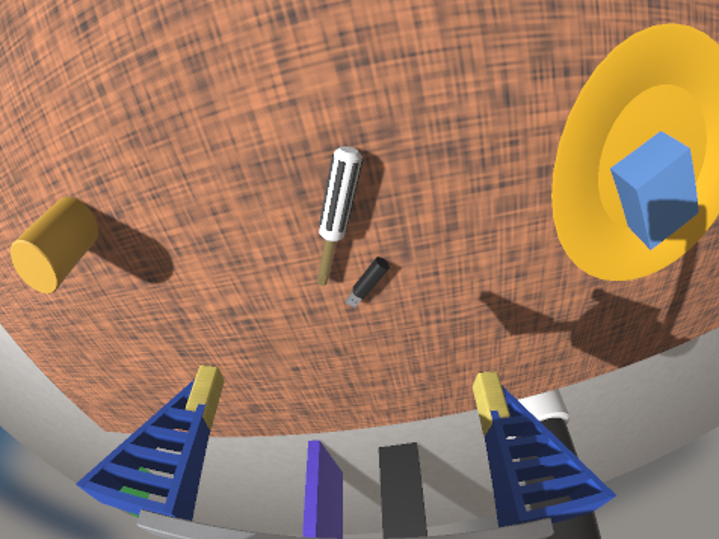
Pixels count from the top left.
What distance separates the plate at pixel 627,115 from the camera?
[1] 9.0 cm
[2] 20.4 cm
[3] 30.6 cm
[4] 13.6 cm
[2] 20.4 cm
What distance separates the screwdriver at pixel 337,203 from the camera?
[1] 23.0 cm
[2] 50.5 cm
[1] 23.0 cm
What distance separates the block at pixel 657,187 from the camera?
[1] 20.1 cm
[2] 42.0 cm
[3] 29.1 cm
[1] 20.1 cm
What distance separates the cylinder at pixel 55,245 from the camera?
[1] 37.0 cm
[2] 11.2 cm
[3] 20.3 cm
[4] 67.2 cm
[3] 20.3 cm
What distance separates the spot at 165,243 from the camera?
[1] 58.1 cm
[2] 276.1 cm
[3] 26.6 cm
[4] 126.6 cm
[3] 26.6 cm
